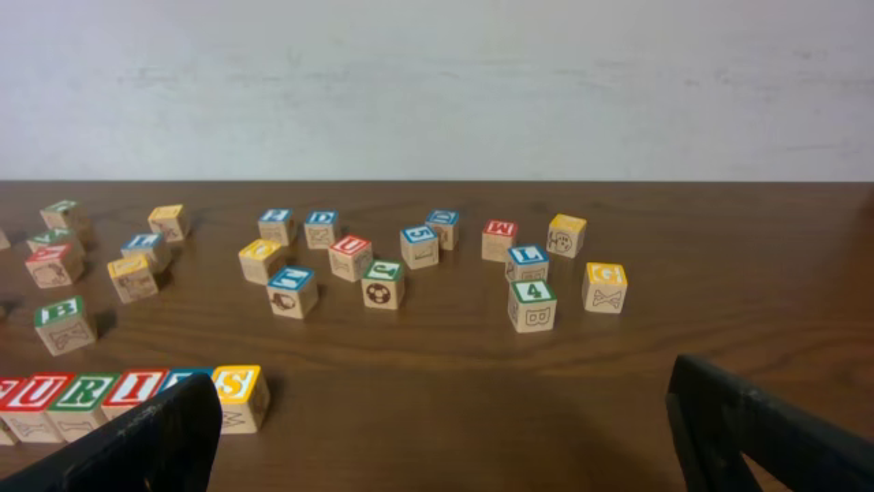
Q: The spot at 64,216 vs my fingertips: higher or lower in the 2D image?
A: higher
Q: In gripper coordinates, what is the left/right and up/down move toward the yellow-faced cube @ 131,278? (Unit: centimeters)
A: left 27.0 cm; down 11.9 cm
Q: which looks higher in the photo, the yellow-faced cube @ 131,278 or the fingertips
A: the yellow-faced cube @ 131,278
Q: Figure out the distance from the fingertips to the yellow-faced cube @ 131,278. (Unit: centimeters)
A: 40.0 cm
